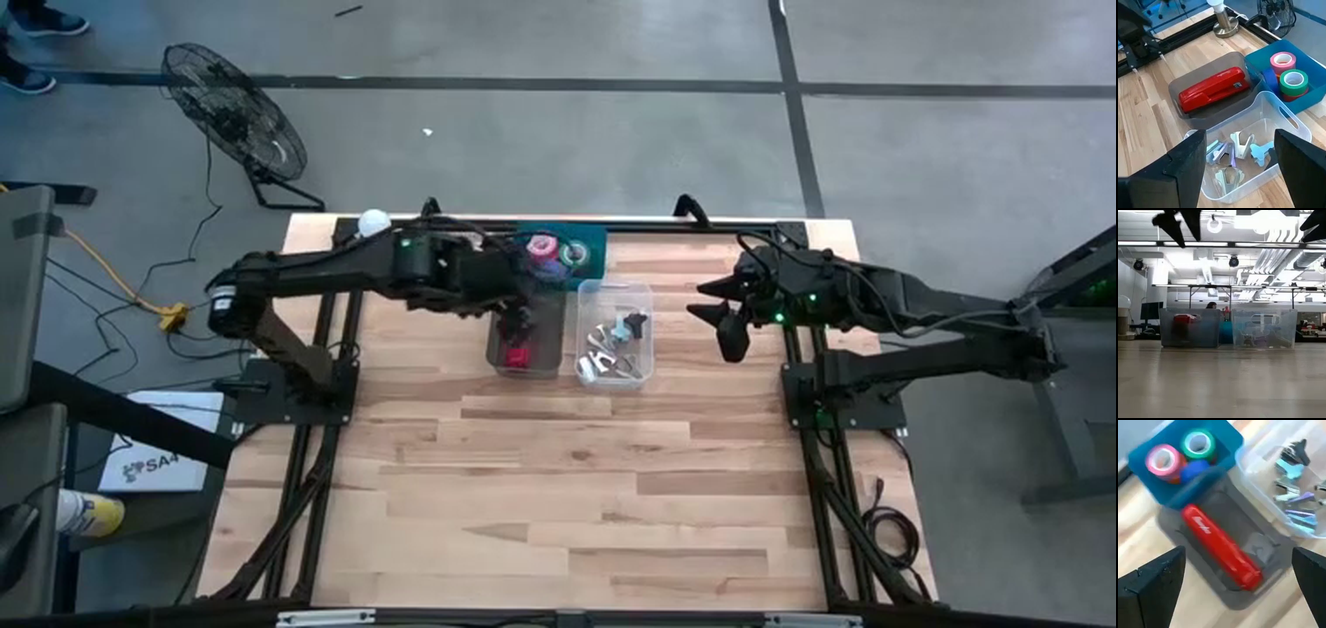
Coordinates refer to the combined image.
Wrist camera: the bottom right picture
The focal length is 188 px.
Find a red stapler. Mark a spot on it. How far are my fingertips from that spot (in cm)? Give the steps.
Where the fingertips would meet: at (1239, 558), depth ≈ 11.0 cm
Red stapler: at (1221, 547), depth ≈ 28.8 cm
Forward = object depth − fingertip depth = 28.8 − 11.0 = 17.8 cm
Right of the fingertips ≈ -1.2 cm
Down from the fingertips ≈ 1.4 cm
Distance = √(forward² + right² + down²) = √(17.8² + (-1.2)² + 1.4²) = 17.9 cm
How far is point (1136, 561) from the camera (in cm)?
36.3
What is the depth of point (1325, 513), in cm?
35.6
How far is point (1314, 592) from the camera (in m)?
0.09
